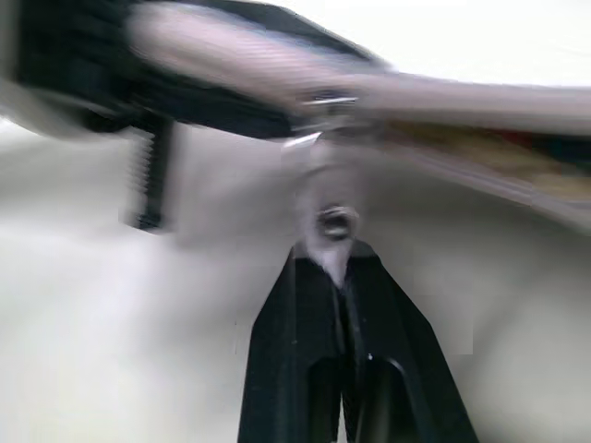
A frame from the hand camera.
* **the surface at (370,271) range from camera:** 2.8 inches.
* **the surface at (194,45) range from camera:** 2.5 inches.
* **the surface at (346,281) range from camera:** 2.8 inches.
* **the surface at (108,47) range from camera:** 2.8 inches.
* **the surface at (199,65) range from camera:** 2.6 inches.
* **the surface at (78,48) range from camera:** 2.8 inches.
